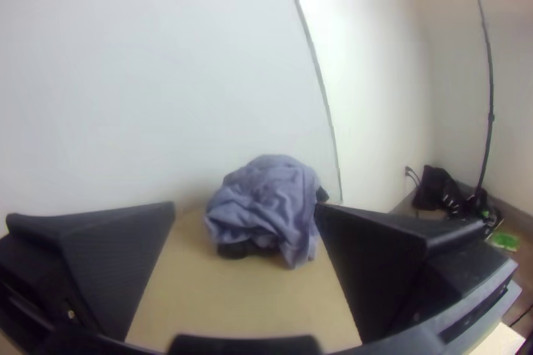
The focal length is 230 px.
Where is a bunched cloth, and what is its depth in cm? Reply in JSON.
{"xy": [269, 204], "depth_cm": 37.7}
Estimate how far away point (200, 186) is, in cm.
70.2
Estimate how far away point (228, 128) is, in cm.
68.7
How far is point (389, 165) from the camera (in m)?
1.025
